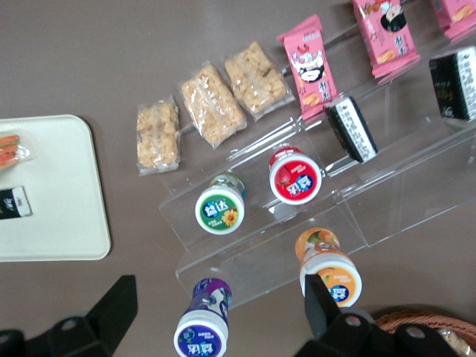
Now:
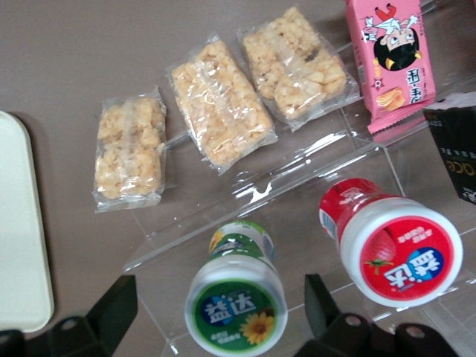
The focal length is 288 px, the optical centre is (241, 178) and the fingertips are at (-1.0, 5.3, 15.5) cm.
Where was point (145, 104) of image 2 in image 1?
[165, 107]
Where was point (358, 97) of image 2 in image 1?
[293, 99]
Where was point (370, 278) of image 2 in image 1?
[280, 190]
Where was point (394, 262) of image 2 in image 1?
[290, 182]
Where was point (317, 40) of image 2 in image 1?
[268, 63]
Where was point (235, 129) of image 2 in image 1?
[221, 121]
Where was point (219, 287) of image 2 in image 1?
[210, 198]
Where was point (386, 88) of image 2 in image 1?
[307, 93]
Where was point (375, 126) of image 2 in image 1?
[305, 115]
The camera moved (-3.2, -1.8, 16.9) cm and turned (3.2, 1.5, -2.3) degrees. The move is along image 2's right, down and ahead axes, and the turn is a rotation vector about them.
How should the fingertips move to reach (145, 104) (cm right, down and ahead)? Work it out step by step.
Same point in image 1: (165, 107)
Lens distortion: small
With the camera's turn undone = (165, 107) rotated by (-3.2, -1.5, 2.3) degrees = (160, 120)
Shift in y = 120 - 104 = 16 px
Pixels from centre = 120 - 178 = -58 px
Depth = (focal length × move down - pixels from centre × move ahead) / shift = (288 × (-1.8) - (-58) × 16.9) / 16 = (-518.4 - (-980.2)) / 16 = 461.8 / 16 = 28.9 cm
Right of the camera = (x - centre x) × depth / focal length = (145 - 241) × 28.9 / 288 = -9.6 cm
Down from the camera = (y - centre y) × depth / focal length = (104 - 178) × 28.9 / 288 = -7.4 cm
From the fingertips = (right, down, depth) - fingertips = (-9.6, -7.4, 28.9) - (-1.0, 5.3, 15.5) = (-8.6, -12.7, 13.4) cm
Between the fingers? no
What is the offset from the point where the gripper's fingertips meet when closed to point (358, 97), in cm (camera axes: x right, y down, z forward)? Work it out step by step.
Same point in image 1: (293, 99)
Lens distortion: small
With the camera's turn undone = (293, 99) rotated by (-3.2, -1.5, 2.3) degrees = (287, 118)
Shift in x = 287 - 358 = -71 px
Pixels from centre = 287 - 241 = 46 px
Depth = (focal length × move right - pixels from centre × move ahead) / shift = (288 × (-3.2) - 46 × 16.9) / (-71) = (-921.6 - 777.4) / (-71) = -1699 / (-71) = 23.9 cm
Right of the camera ≈ 9.9 cm
Down from the camera ≈ -6.8 cm
From the fingertips = (right, down, depth) - fingertips = (9.9, -6.8, 23.9) - (-1.0, 5.3, 15.5) = (10.9, -12.1, 8.4) cm
Between the fingers? no
